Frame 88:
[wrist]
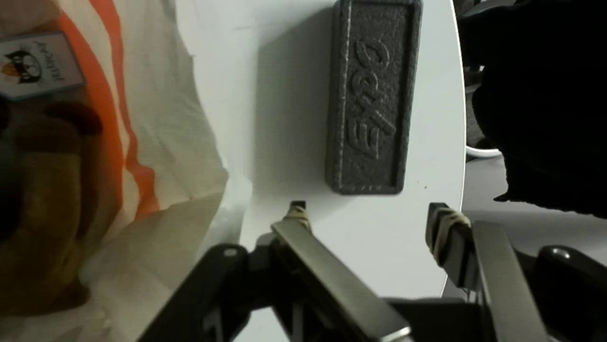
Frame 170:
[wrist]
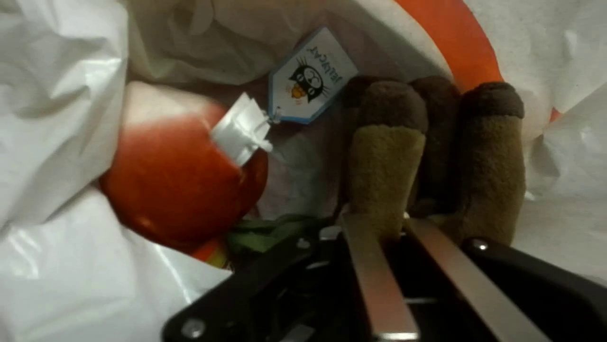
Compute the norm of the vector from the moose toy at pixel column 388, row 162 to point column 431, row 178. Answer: 3.6 centimeters
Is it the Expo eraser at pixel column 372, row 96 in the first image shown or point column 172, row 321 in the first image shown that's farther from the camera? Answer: the Expo eraser at pixel column 372, row 96 in the first image shown
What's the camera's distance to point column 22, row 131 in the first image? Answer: 19.2 centimeters
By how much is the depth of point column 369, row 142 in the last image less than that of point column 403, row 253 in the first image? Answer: 16.9 centimeters
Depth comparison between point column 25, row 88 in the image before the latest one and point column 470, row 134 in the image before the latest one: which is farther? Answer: point column 470, row 134 in the image before the latest one
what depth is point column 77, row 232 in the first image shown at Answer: 21.3 centimeters
